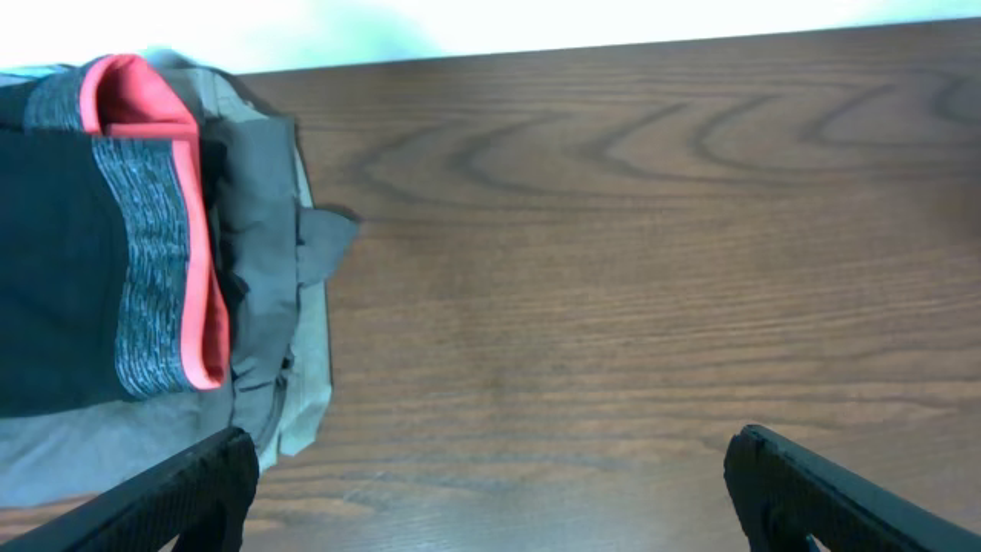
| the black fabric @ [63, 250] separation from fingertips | 300 millimetres |
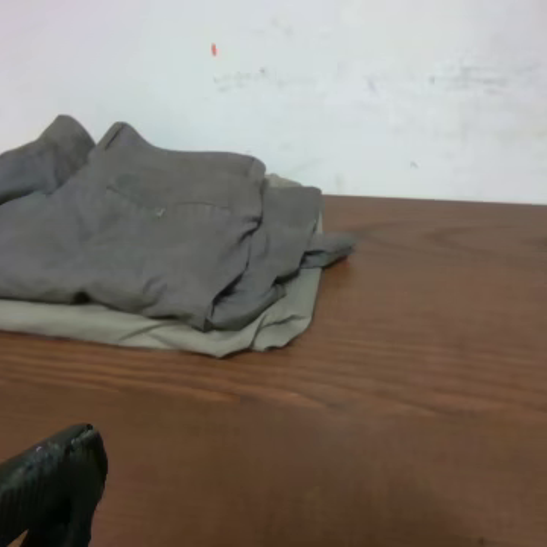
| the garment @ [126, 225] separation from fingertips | 396 millimetres |
